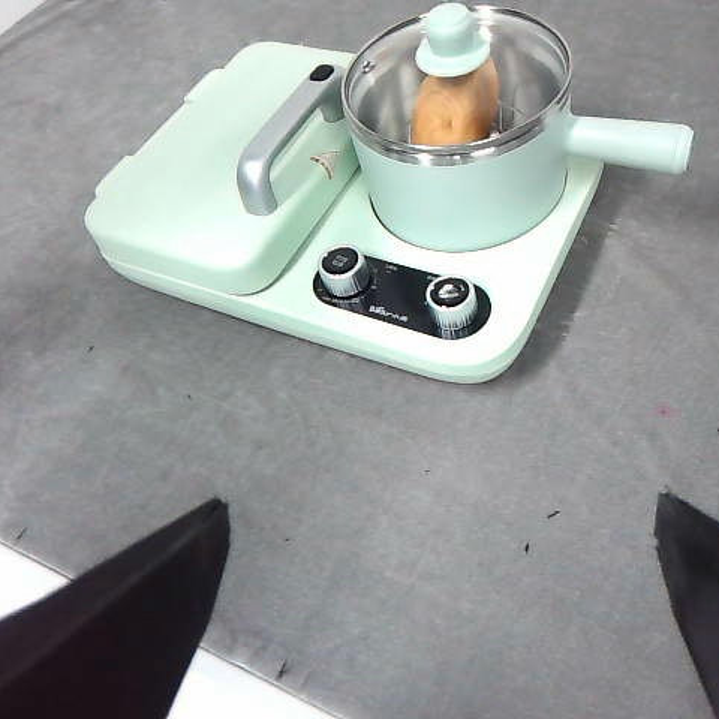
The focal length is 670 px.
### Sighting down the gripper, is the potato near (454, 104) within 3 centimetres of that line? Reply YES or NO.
NO

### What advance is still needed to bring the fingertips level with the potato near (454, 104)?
381 millimetres

